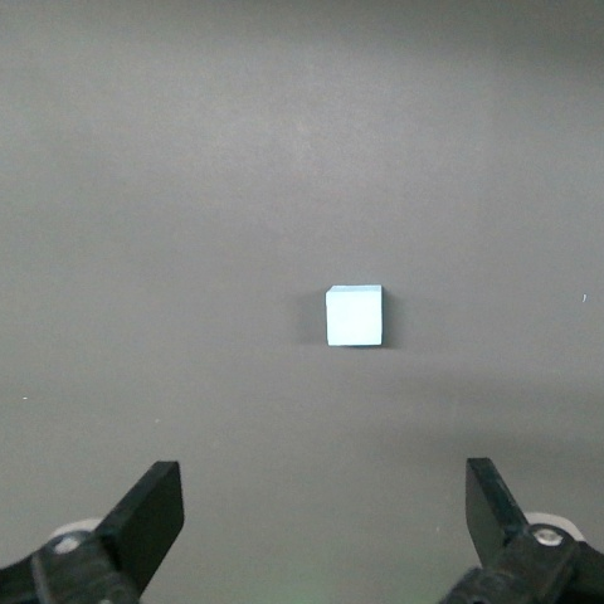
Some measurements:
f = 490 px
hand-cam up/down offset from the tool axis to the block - Up by 3.2 centimetres.
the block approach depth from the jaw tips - 37.4 centimetres.
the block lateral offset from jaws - Right by 0.7 centimetres.
